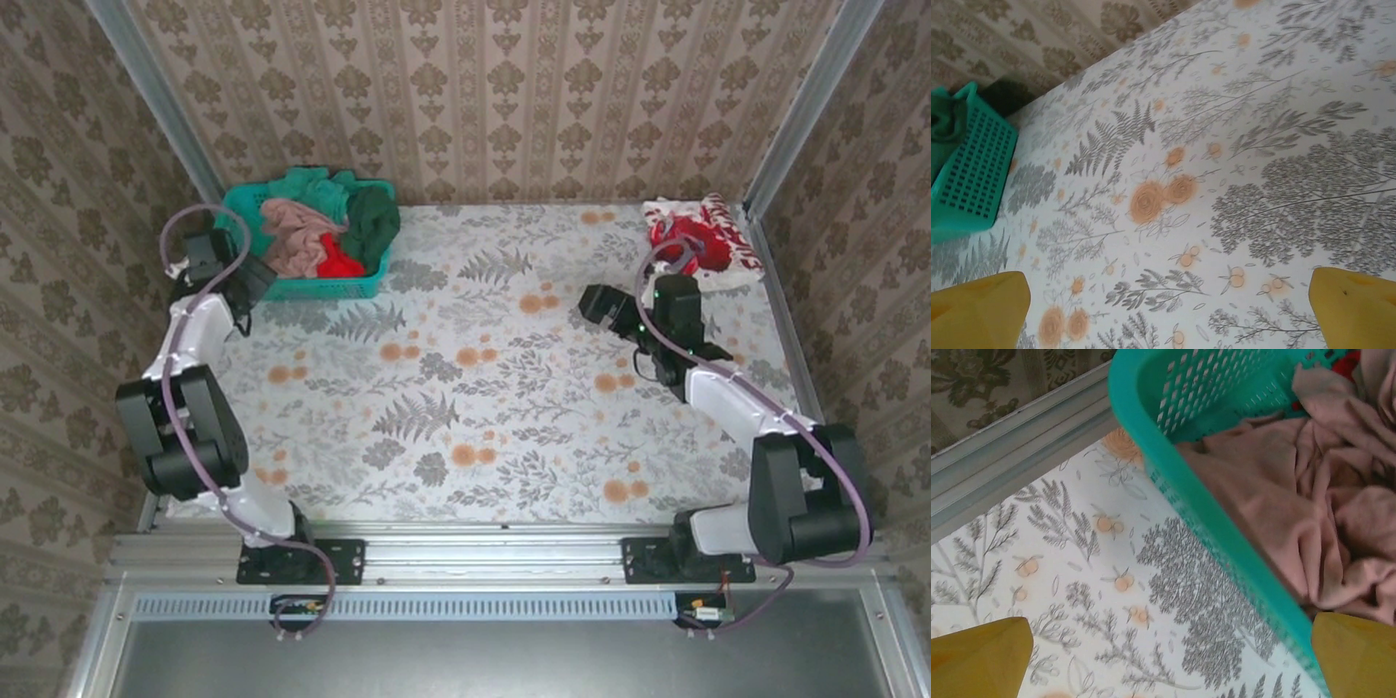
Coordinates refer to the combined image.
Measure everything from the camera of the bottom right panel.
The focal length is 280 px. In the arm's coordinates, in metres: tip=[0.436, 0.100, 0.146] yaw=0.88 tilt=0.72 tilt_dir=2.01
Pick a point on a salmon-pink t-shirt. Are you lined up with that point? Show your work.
Salmon-pink t-shirt: pixel (1294, 494)
Going straight down, the gripper lands at: (1110, 599)
Offset right in the picture ≈ 0.098 m
Offset up in the picture ≈ 0.065 m
Picture right, in the arm's axes = (cos(yaw), sin(yaw)) = (cos(0.88), sin(0.88)) = (0.637, 0.771)
Picture up, in the arm's axes = (-sin(yaw), cos(yaw)) = (-0.771, 0.637)
Move = offset right · picture right + offset up · picture up = 0.098 · (0.637, 0.771) + 0.065 · (-0.771, 0.637) = (0.012, 0.117) m
Goal = tip + move = (0.436, 0.100) + (0.012, 0.117) = (0.448, 0.217) m
Distance to move = √(0.012² + 0.117²) = 0.118 m
Lined up (within 0.02 m)? 0.118 ≥ 0.02, so no
